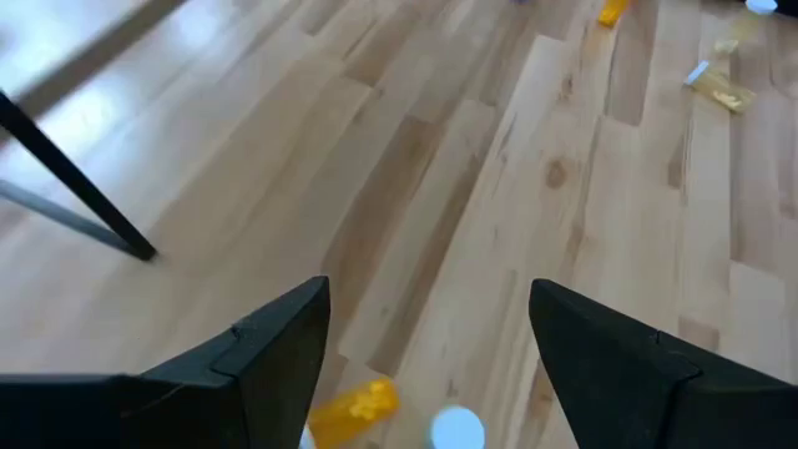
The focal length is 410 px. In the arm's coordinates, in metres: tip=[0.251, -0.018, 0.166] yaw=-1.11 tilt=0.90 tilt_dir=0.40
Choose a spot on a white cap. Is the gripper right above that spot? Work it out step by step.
White cap: pixel (455, 430)
Going straight down, the gripper lands at: (398, 400)
Error right in the picture ≈ 0.026 m
Error up in the picture ≈ -0.023 m
Picture right, in the arm's axes = (cos(yaw), sin(yaw)) = (cos(-1.11), sin(-1.11)) = (0.445, -0.896)
Picture up, in the arm's axes = (-sin(yaw), cos(yaw)) = (0.896, 0.445)
Move = error right × picture right + error up × picture up = 0.026 × (0.445, -0.896) + (-0.023) × (0.896, 0.445) = (-0.009, -0.034) m
Target = tip + move = (0.251, -0.018) + (-0.009, -0.034) = (0.242, -0.052) m
Length of the move = √((-0.009)² + (-0.034)²) = 0.035 m
Lined up (within 0.02 m)? 0.035 ≥ 0.02, so no
